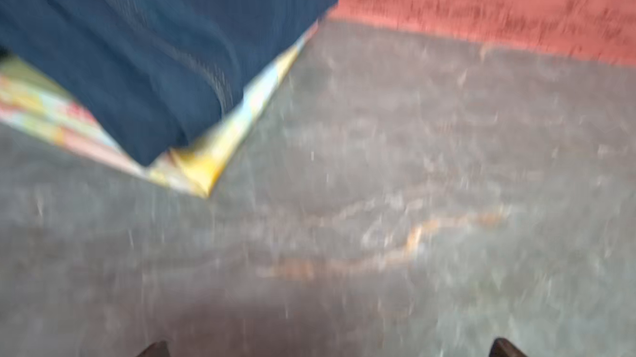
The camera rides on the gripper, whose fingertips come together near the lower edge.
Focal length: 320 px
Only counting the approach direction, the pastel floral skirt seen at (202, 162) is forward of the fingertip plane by 12.0 cm.
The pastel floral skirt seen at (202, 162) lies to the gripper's left.
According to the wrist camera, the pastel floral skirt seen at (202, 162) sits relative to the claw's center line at 0.4 cm up.
